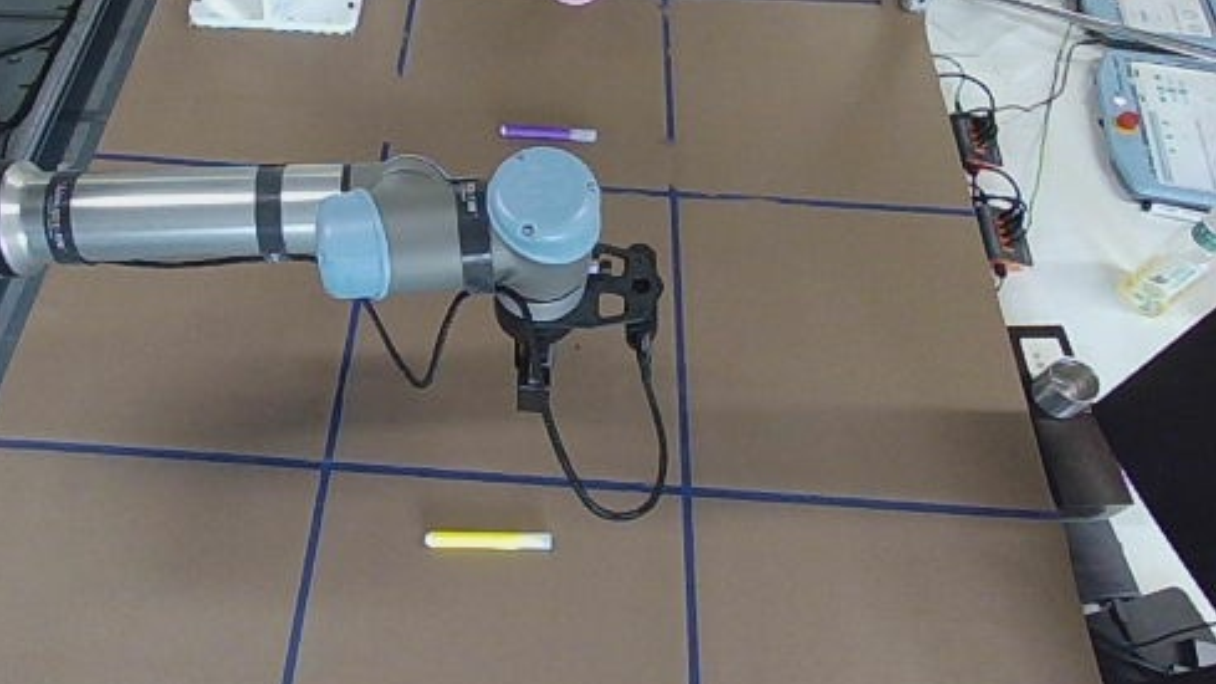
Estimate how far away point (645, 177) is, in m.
1.26
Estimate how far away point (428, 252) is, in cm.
61.4
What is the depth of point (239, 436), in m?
1.05
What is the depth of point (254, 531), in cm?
98.5
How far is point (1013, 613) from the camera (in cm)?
93.5
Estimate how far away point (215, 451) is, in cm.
103.3
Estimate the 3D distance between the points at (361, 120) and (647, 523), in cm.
67.0
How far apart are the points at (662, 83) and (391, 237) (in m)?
0.83
